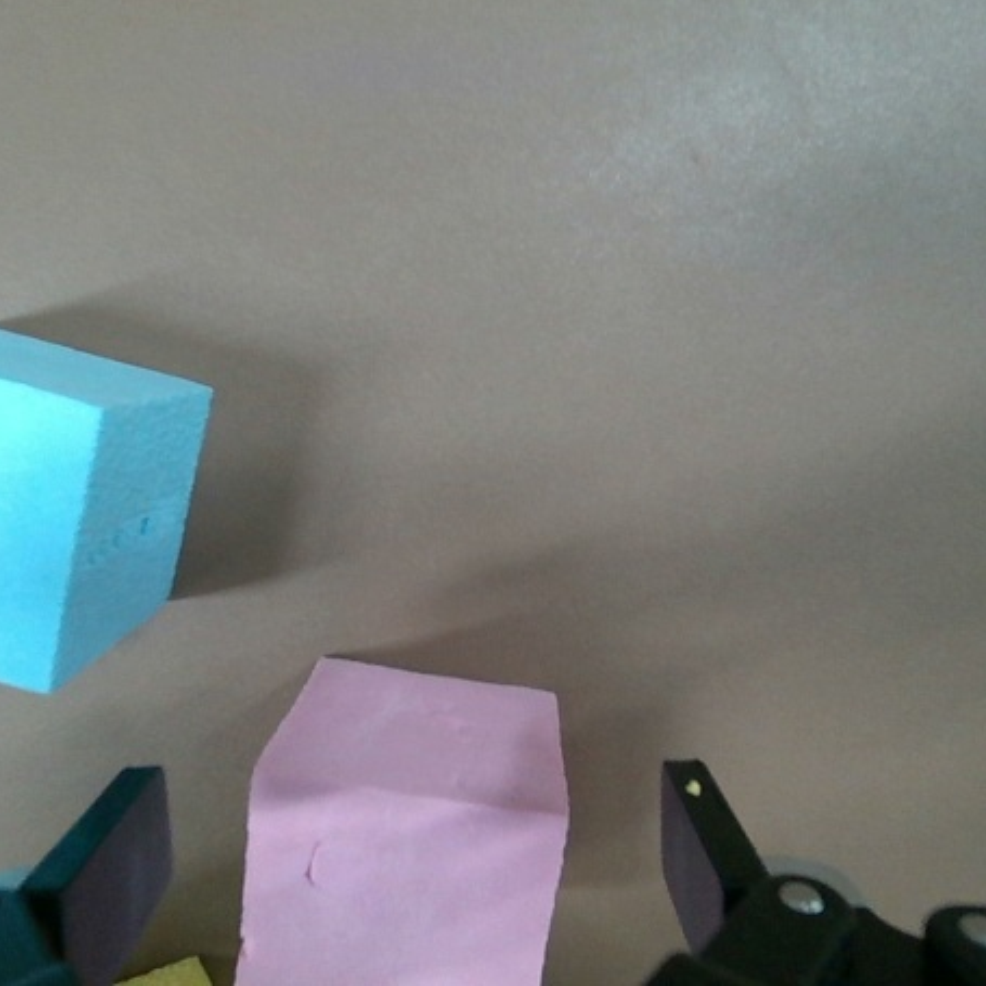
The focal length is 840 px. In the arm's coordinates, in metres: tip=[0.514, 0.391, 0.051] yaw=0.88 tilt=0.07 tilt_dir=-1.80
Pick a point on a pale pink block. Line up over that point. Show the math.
Pale pink block: at (408, 824)
Where the gripper would land: (436, 697)
Error right in the image ≈ -0.002 m
Error up in the image ≈ -0.010 m
Image right, in the arm's axes = (cos(yaw), sin(yaw)) = (cos(0.88), sin(0.88)) = (0.637, 0.771)
Image up, in the arm's axes = (-sin(yaw), cos(yaw)) = (-0.771, 0.637)
Move = error right * image right + error up * image up = -0.002 * (0.637, 0.771) + (-0.010) * (-0.771, 0.637) = (0.006, -0.008) m
Goal = tip + move = (0.514, 0.391) + (0.006, -0.008) = (0.520, 0.383) m
Distance to move = sqrt(0.006^2 + (-0.008)^2) = 0.010 m
Lined up already (within 0.02 m)? 0.010 < 0.02, so yes
